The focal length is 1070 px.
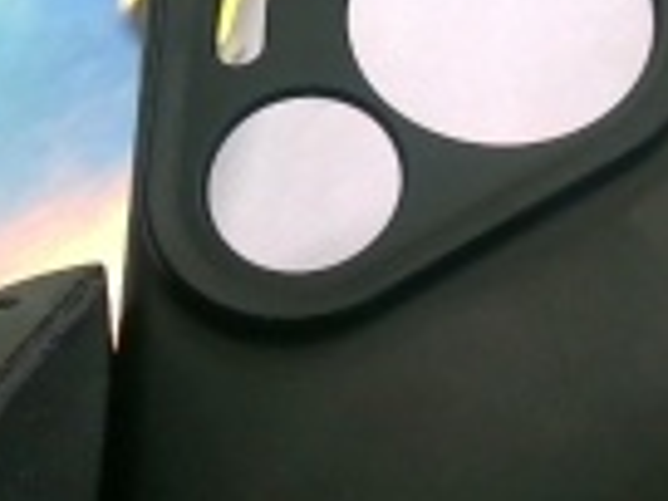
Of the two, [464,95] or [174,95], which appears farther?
[464,95]

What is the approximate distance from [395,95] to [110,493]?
14.8 cm

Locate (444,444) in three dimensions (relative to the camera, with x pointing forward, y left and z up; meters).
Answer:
(0.089, -0.009, -0.016)

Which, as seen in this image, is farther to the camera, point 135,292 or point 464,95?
point 464,95

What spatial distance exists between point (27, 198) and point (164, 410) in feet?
0.35

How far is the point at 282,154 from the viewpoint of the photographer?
21.0 centimetres

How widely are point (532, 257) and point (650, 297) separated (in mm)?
11

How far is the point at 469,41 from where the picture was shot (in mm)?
240

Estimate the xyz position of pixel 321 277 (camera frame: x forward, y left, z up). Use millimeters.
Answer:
(93, 1, -2)

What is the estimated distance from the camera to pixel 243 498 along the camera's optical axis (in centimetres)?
9.0

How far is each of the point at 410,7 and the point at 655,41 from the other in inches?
5.84

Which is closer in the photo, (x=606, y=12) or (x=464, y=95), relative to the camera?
(x=464, y=95)

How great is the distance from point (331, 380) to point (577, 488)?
0.02m

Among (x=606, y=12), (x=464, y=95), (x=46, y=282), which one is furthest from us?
(x=606, y=12)

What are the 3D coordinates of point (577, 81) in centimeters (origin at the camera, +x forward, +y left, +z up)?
(24.3, -5.6, 3.9)

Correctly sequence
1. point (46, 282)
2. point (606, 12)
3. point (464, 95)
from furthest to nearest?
point (606, 12) > point (464, 95) > point (46, 282)

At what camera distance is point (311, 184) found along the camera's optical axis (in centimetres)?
20.8

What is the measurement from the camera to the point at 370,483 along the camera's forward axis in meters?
0.09

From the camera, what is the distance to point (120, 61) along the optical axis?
0.21 meters

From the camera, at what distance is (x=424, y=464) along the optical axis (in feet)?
0.29

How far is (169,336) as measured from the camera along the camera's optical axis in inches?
3.72

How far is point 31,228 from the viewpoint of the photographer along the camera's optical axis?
7.38 inches

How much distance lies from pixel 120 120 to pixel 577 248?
129 mm
